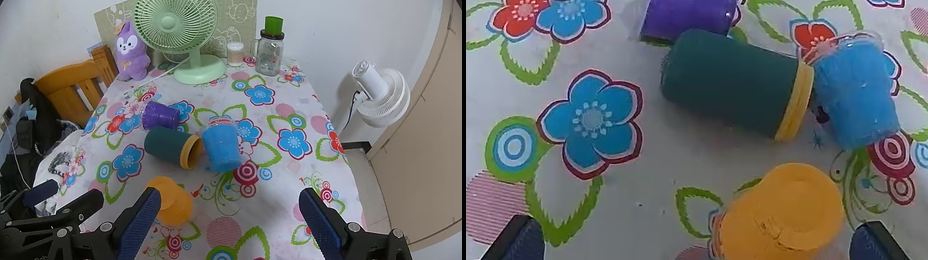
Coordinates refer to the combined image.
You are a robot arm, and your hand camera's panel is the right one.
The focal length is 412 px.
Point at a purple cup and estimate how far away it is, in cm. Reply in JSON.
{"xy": [687, 4], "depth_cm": 33.1}
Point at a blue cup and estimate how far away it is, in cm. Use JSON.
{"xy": [858, 89], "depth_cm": 30.3}
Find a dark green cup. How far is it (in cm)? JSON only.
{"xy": [730, 86], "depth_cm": 29.9}
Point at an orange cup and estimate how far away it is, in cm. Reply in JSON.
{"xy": [775, 223], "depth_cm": 21.4}
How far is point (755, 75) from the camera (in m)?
0.30
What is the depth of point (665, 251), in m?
0.28
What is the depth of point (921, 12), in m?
0.45
